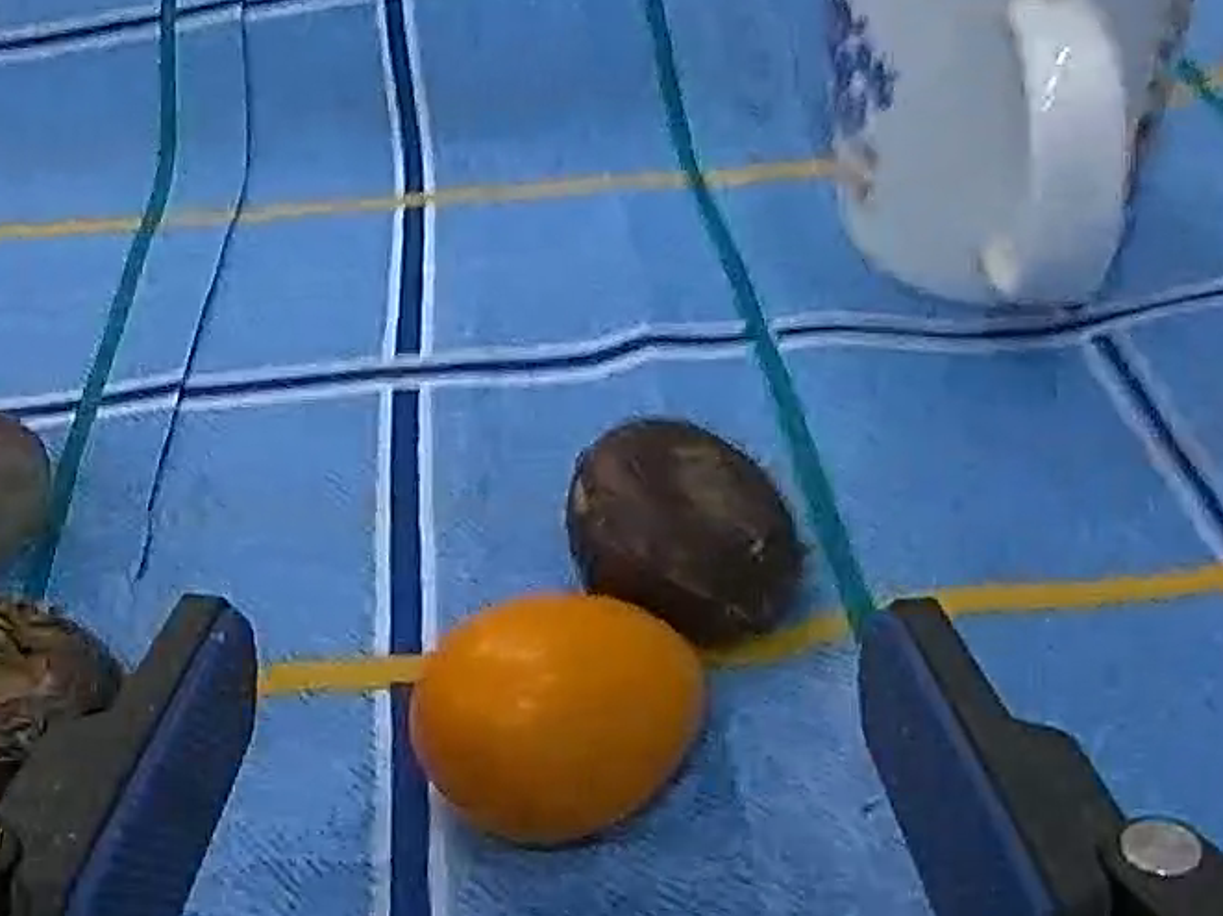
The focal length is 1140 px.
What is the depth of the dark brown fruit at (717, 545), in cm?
18.7
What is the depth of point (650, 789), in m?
0.149
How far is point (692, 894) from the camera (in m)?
0.143
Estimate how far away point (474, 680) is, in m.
0.149
